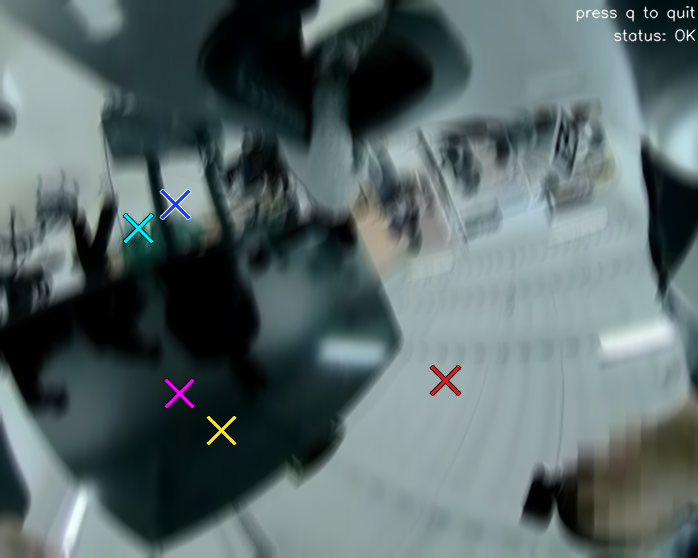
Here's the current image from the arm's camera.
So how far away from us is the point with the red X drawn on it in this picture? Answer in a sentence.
The point with the red X drawn on it has a depth from the camera of 2.16 m.

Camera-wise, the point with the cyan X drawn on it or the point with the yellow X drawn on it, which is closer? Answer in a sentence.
For the point with the cyan X drawn on it versus the point with the yellow X drawn on it, closer to the camera is the point with the yellow X drawn on it.

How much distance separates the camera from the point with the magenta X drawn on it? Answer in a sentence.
From where the picture was taken, the point with the magenta X drawn on it is about 0.38 m away.

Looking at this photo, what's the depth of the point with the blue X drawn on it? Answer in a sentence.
The point with the blue X drawn on it has a depth from the camera of 1.83 m.

